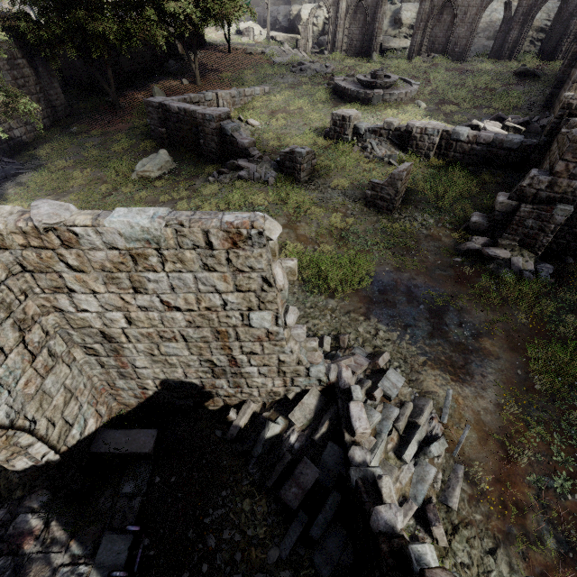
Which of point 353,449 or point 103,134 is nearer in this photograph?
point 353,449

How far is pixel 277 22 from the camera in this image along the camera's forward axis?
48.1m

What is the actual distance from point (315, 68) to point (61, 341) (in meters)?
31.0

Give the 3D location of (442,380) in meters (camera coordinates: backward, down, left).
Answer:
(-7.47, 2.39, -3.98)

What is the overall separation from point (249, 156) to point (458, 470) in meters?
15.3

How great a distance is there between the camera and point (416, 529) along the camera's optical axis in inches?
212

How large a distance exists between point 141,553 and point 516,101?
89.9ft

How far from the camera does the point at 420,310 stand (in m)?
9.08

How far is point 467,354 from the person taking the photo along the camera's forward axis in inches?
314

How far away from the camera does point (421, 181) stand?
13.4 metres

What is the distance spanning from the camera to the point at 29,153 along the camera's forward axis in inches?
716

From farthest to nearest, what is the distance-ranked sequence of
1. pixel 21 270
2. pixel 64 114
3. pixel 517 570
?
pixel 64 114, pixel 517 570, pixel 21 270

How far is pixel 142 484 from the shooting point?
237 inches

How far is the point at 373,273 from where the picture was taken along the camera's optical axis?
10.3 meters

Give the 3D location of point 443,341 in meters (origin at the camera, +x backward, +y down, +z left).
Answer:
(-8.29, 1.52, -4.44)

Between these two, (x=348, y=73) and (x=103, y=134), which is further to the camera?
(x=348, y=73)

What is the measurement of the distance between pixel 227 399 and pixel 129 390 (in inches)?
86.0

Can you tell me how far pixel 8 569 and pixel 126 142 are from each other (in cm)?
2042

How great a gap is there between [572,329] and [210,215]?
1028 cm

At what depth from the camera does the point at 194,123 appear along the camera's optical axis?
53.0 ft

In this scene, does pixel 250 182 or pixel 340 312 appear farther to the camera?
pixel 250 182

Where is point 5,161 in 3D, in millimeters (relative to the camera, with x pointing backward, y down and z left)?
(-16922, -7430, 16578)

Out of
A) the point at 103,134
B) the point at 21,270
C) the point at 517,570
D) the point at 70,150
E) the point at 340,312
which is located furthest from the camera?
the point at 103,134
